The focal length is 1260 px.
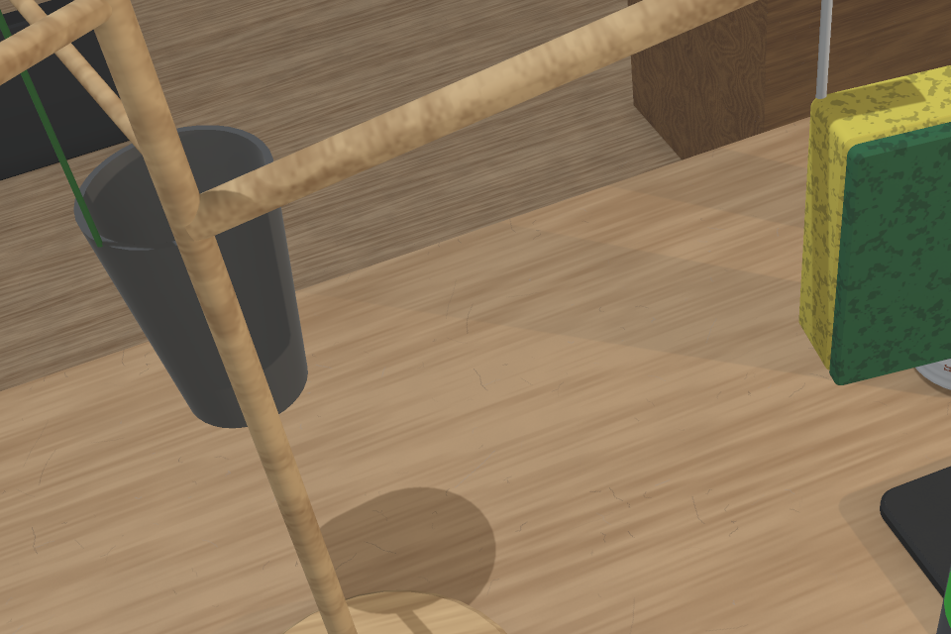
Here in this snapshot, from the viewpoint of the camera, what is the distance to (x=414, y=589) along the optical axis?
1.960 feet

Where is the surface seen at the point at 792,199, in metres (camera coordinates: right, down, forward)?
(0.193, -0.071, 0.767)

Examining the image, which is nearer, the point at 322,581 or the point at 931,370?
the point at 322,581

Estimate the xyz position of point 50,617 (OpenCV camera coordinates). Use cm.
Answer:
(-20.7, 14.7, 61.4)

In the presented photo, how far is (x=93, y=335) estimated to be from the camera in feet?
6.210

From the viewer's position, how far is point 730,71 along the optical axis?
172.0 cm

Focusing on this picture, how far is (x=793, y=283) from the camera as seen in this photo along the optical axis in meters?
0.714

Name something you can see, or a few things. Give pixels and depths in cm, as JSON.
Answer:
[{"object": "cup", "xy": [168, 283], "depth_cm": 45.3}]

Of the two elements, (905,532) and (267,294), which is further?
(905,532)

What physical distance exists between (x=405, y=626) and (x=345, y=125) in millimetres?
1723

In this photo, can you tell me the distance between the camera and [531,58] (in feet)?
1.082

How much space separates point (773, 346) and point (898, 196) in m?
0.339

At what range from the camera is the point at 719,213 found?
30.19 inches

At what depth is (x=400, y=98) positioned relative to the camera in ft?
7.381

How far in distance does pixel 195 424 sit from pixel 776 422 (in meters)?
0.313

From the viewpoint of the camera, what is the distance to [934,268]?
371mm

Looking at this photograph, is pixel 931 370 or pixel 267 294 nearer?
pixel 267 294

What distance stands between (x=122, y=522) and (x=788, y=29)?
1.195 meters
